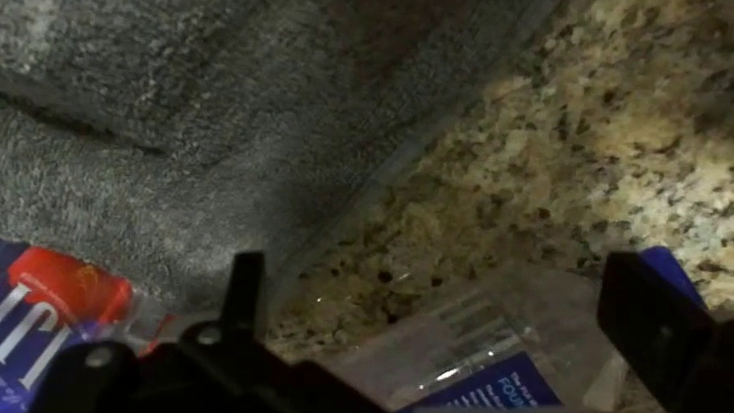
The camera depth at point column 123, row 305 is 0.243 meters.
Seen from the camera, point column 183, row 140 lies at a depth of 0.219 meters.
Point column 577, row 192 appears at a camera distance of 0.260 meters.
From the lens, point column 369, row 410 is about 0.088 meters away.
From the camera's viewpoint, the closer of point column 104, row 130 and point column 287, row 395 is point column 287, row 395.
Point column 701, row 88 is at a depth of 0.237 meters.
As the crow flies, point column 104, row 130 to point column 183, row 140 is 0.030 meters.
Point column 123, row 305 lies at a distance from point column 577, row 192 of about 0.189 meters.
